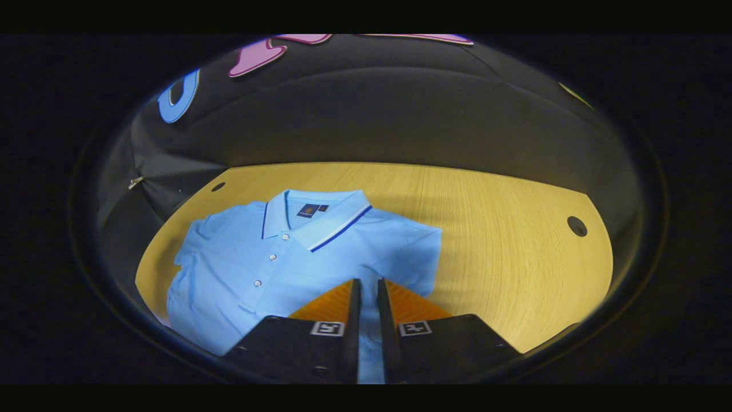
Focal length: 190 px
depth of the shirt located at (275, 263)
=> 8.4 inches.
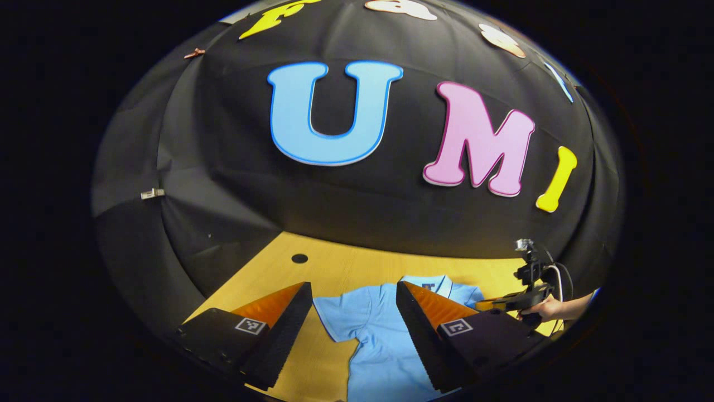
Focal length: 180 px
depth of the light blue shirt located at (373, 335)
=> 10.4 inches.
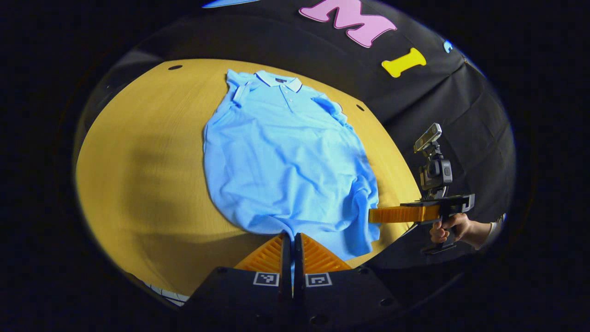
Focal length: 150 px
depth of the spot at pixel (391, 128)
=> 29.4 inches.
